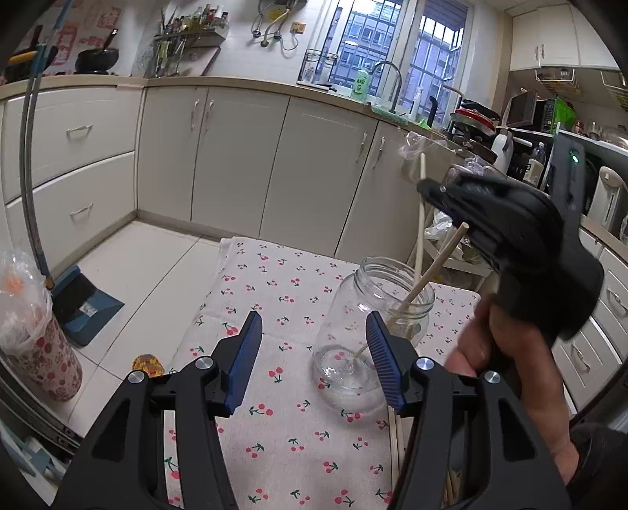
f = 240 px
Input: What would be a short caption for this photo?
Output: Hand-held gripper in a home kitchen
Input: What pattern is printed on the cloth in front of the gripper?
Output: Small red cherries
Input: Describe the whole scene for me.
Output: A hand-held gripper with blue-tipped fingers is in front of a cloth-covered surface in a kitchen, where a clear glass container holds thin sticks. Another hand holding a black device comes in from the right. Pale cabinets, a counter with a sink, and barred windows fill the background.
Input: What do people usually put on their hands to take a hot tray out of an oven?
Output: Oven mitts
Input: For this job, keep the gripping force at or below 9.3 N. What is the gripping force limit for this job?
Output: 9.3 N
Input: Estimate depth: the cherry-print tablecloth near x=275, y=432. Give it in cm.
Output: 15.4
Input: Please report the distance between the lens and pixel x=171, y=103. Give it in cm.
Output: 81.4
